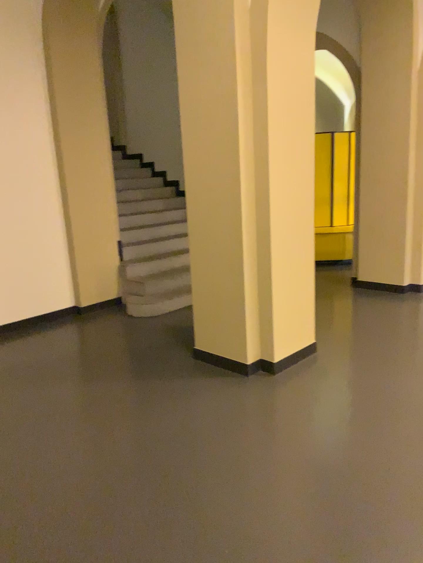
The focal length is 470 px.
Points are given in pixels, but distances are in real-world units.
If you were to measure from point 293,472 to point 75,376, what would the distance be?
1.87 meters

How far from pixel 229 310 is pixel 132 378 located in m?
0.85

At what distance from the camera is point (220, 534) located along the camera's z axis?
1.87 m

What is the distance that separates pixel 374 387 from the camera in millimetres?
3049

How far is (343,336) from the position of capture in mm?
3992

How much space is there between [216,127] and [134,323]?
90.5 inches

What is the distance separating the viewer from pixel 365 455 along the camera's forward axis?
2.33 metres

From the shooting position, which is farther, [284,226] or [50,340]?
[50,340]

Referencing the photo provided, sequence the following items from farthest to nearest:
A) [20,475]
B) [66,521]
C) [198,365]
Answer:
[198,365], [20,475], [66,521]

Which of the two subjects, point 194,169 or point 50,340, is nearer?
point 194,169

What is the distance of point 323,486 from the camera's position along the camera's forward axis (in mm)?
2113

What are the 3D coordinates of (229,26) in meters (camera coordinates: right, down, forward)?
(0.11, -1.53, 2.88)

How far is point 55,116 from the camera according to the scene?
4.75 m

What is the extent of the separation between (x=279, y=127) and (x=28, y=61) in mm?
2811

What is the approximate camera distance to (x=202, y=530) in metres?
1.90

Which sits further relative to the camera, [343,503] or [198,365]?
[198,365]

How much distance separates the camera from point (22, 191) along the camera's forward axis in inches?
181

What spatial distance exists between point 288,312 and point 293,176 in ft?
3.20

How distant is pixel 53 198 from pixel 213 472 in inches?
139

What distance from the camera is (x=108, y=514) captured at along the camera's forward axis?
2.00 metres

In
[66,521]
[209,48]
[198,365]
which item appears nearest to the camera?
[66,521]

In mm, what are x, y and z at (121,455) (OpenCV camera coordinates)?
(-463, 933, 2426)

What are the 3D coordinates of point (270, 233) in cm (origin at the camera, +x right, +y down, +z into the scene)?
(41, -29, 321)
